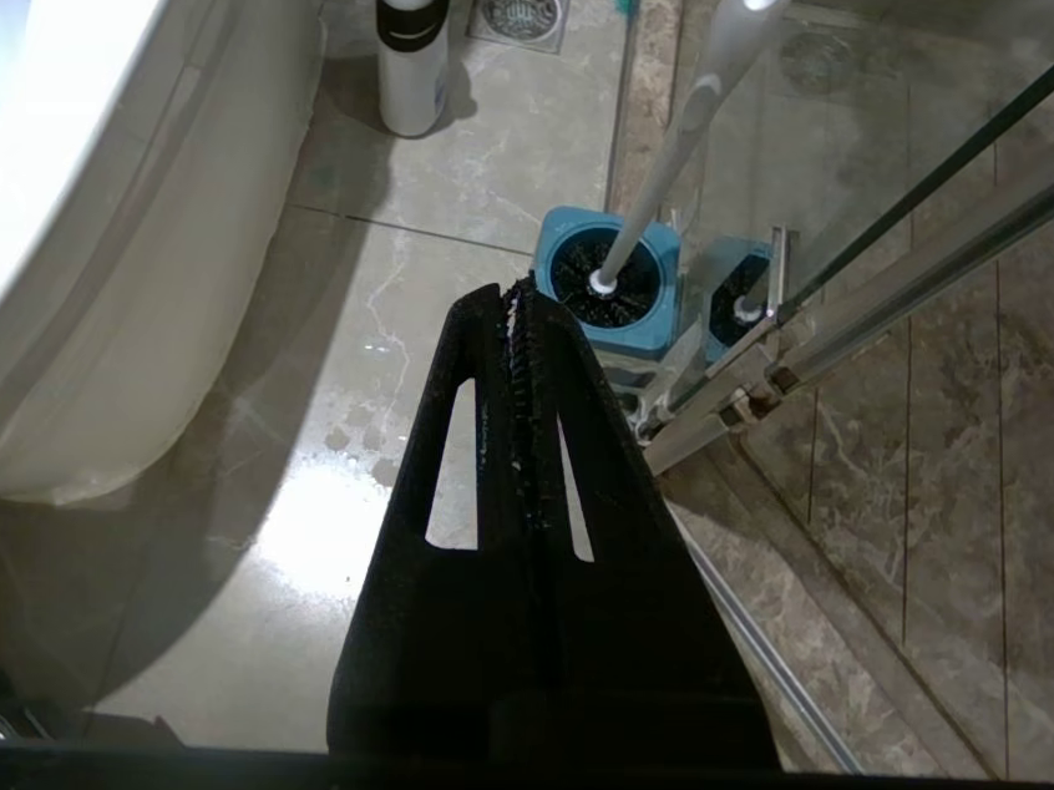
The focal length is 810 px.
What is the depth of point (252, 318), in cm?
73.3
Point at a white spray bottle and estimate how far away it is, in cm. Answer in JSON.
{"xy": [410, 16], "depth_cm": 64.5}
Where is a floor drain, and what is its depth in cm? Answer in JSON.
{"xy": [526, 5], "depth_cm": 86.3}
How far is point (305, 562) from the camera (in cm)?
67.0
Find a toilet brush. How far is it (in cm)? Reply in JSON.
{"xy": [700, 89], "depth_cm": 36.9}
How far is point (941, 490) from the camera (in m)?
0.675
